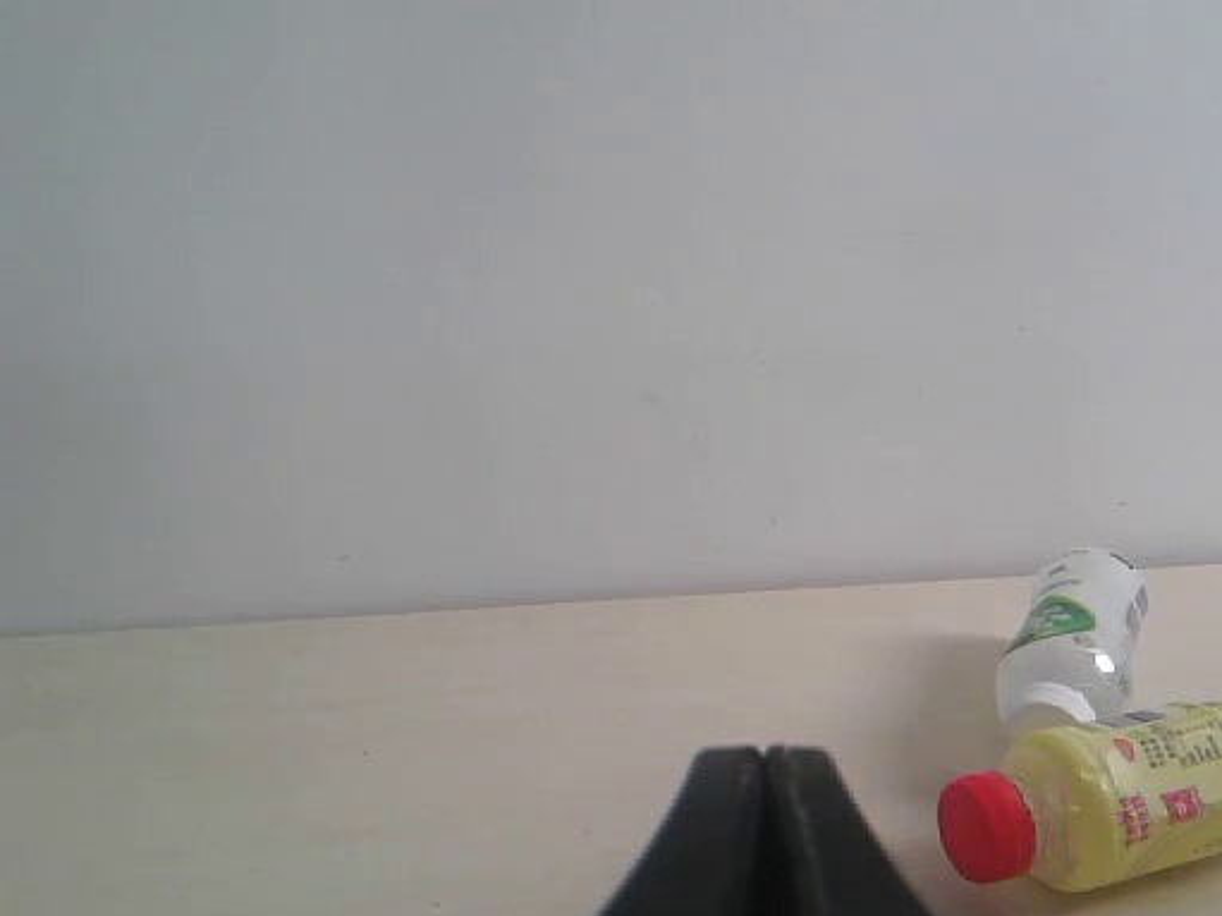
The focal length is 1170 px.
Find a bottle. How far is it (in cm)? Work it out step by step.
Location: (1091, 807)
Opposite edges: (1147, 713), (1177, 861)
Apparent span = sqrt((1177 - 1147)**2 + (861 - 713)**2) = 151 px
Real span ~ 5.8 cm
Distance from the camera = focal length * real span / apparent span = 1170 * 5.8 / 151 = 44.9 cm
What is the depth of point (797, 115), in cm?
63.6
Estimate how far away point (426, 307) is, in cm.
62.6
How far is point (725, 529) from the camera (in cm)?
73.0
